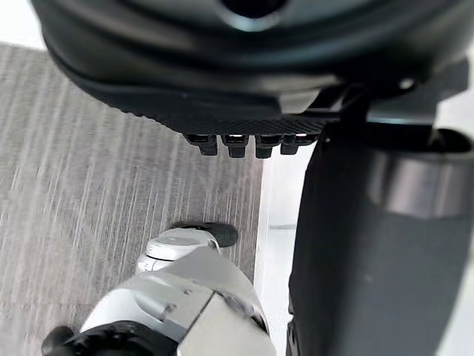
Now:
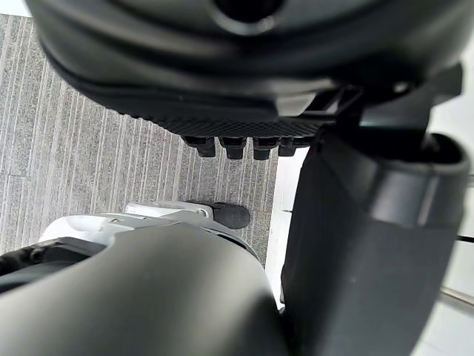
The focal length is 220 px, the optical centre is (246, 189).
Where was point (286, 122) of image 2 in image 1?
on the gripper
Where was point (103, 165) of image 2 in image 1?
[91, 189]
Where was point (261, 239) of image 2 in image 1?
[249, 258]
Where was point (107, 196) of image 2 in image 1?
[94, 220]
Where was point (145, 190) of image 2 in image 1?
[134, 213]
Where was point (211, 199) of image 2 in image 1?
[200, 220]
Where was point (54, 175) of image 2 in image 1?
[39, 199]
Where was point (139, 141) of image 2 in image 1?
[130, 165]
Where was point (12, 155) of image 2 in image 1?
out of view
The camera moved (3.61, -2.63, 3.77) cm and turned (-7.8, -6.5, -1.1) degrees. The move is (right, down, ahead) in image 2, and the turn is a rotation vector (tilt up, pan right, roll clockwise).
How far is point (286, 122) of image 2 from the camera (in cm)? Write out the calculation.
Same point in image 1: it moves with the camera, so can't triangulate
Depth by eye ≈ 6.6 cm
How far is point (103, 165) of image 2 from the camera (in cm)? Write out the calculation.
Same point in image 1: (91, 189)
Lens distortion: small
Without the rotation = (91, 189) rotated by (7.8, 6.5, 1.1) degrees = (125, 157)
Shift in x = 125 - 103 = 22 px
Pixels from centre = 125 - 246 = -121 px
Depth = (focal length * move right - pixels from centre * move ahead) / shift = (220 * 3.61 - (-121) * 3.77) / 22 = (794.2 - (-456.17)) / 22 = 1250.37 / 22 = 56.8 cm
